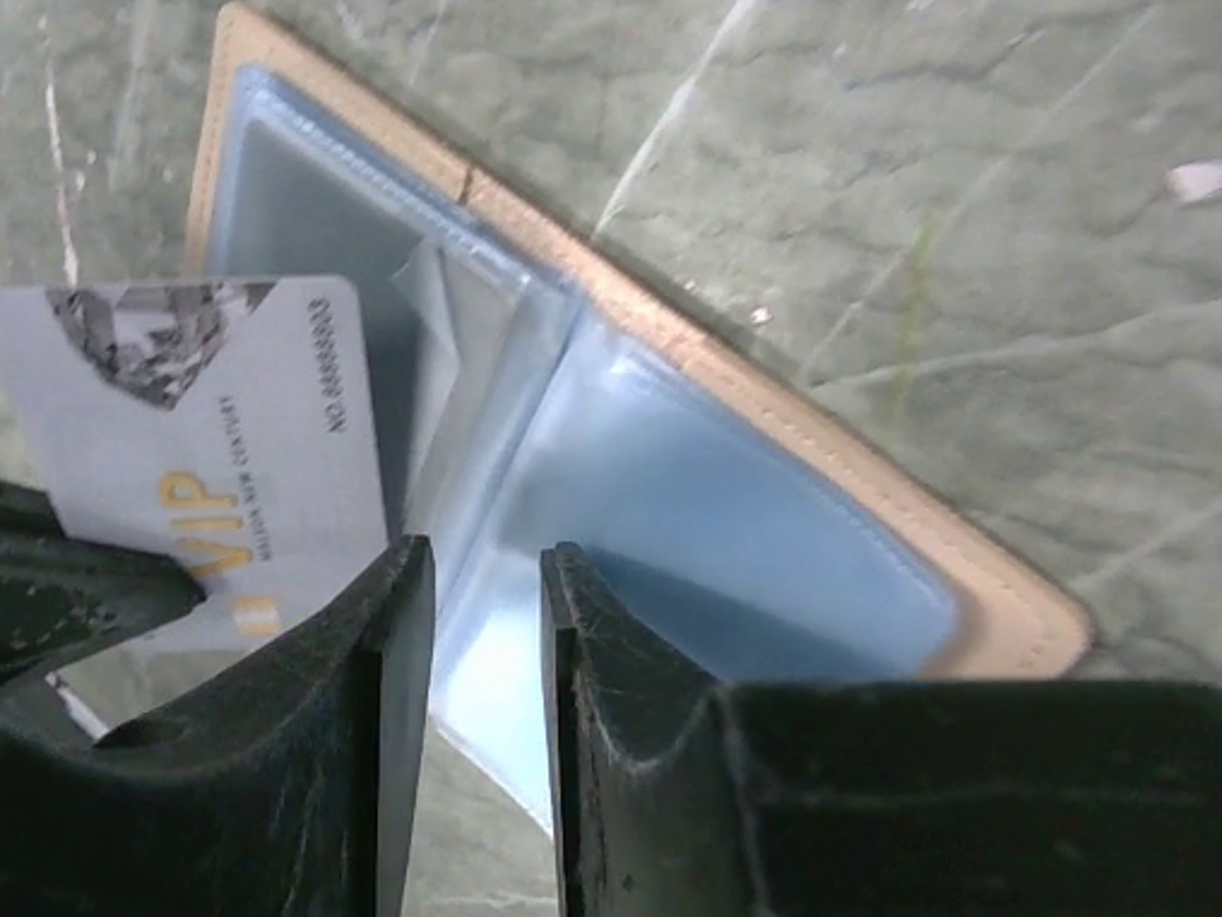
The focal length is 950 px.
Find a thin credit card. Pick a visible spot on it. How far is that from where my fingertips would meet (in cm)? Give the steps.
Where the fingertips would meet: at (503, 550), depth ≈ 14.9 cm
Thin credit card: at (193, 412), depth ≈ 14.5 cm
Forward = object depth − fingertip depth = 14.5 − 14.9 = -0.4 cm
Right of the fingertips ≈ -4.8 cm
Down from the fingertips ≈ -2.1 cm
Distance = √(forward² + right² + down²) = √((-0.4)² + (-4.8)² + (-2.1)²) = 5.3 cm
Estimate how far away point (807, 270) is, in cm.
11.6
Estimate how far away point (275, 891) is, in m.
0.056
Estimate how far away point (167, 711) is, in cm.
8.0
